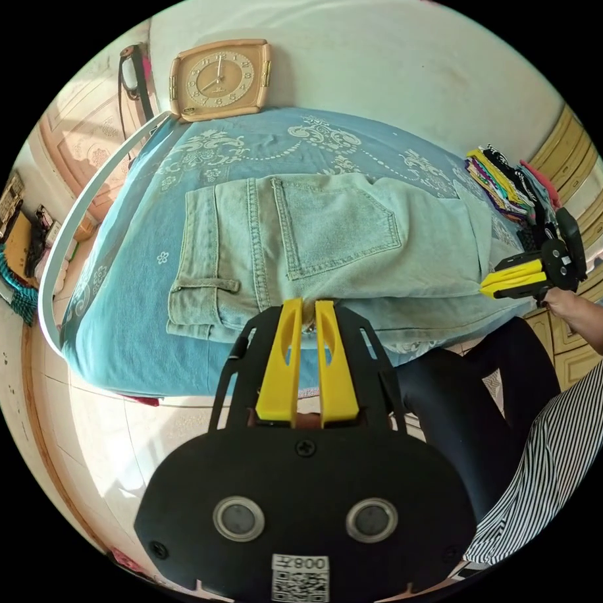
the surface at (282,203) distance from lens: 12.6 in
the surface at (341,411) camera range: 2.4 in
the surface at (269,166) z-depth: 17.1 in
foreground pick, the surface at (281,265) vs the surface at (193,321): the surface at (193,321)
